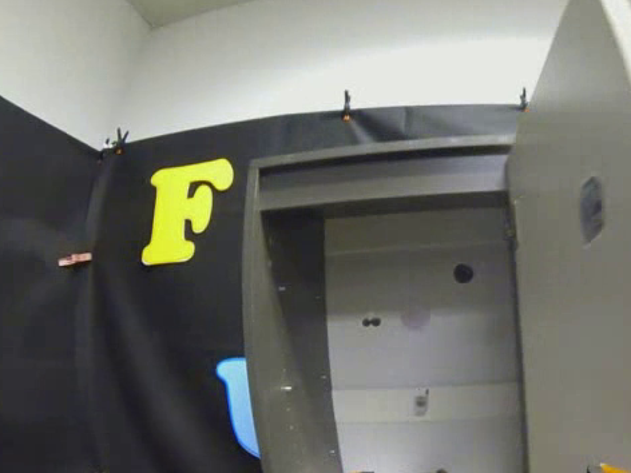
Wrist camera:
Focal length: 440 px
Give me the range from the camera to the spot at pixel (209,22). 1.548 metres.
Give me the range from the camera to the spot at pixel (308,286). 0.743 metres.
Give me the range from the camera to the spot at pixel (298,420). 0.607 metres.
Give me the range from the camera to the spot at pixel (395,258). 0.805 metres.
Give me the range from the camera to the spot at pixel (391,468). 0.707 metres.
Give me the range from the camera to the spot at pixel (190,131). 1.251 metres.
